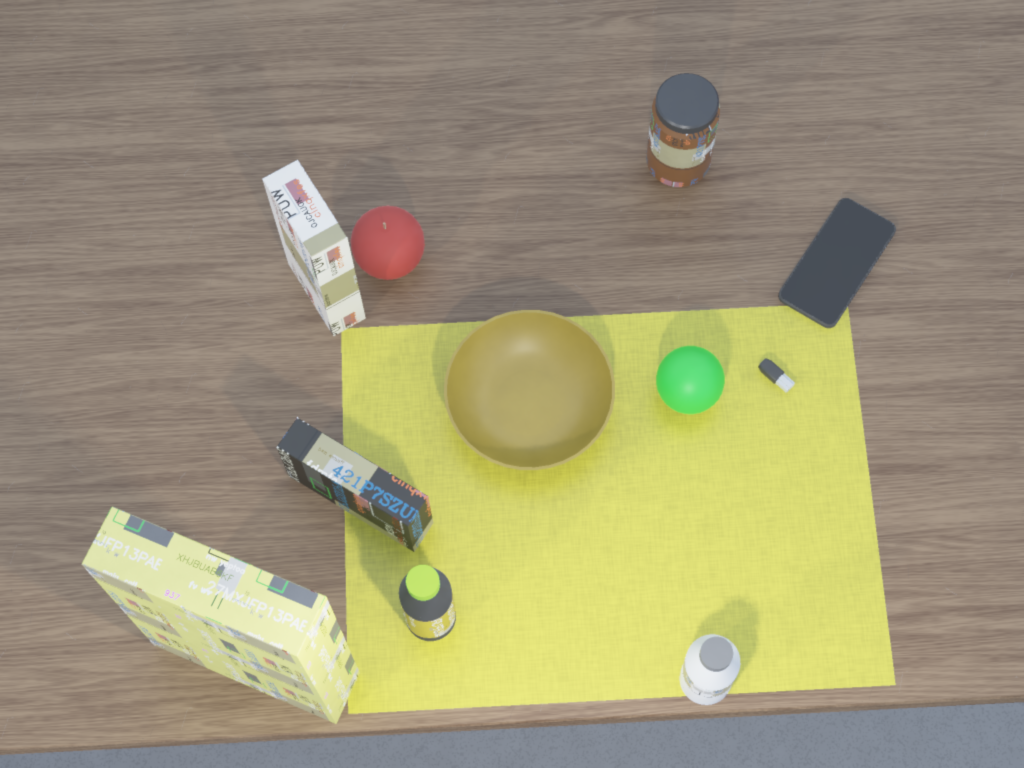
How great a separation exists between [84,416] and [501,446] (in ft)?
1.41

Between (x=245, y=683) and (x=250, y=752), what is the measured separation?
0.88 meters

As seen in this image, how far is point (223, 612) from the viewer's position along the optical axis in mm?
1477

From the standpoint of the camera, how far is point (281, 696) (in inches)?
68.10

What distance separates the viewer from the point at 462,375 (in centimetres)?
184.7

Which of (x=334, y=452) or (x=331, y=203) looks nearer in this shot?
(x=334, y=452)

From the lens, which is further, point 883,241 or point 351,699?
point 883,241

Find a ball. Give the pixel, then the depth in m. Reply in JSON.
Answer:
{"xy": [690, 379], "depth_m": 1.796}

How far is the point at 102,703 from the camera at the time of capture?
1.76m

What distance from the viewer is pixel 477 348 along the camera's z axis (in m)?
1.85

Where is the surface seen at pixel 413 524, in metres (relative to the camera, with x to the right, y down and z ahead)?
(-0.094, 0.134, 1.737)

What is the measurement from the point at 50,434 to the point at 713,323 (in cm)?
69.0

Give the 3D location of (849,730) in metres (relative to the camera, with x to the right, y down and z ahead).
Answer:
(0.481, 0.493, 2.591)

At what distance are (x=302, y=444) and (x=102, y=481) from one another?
233 millimetres

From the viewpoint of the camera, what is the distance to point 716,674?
166.0cm

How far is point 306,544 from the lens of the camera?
1.81 m

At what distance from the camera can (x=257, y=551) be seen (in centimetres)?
181.0

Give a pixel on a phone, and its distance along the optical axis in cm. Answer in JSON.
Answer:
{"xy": [837, 263], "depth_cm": 190.3}
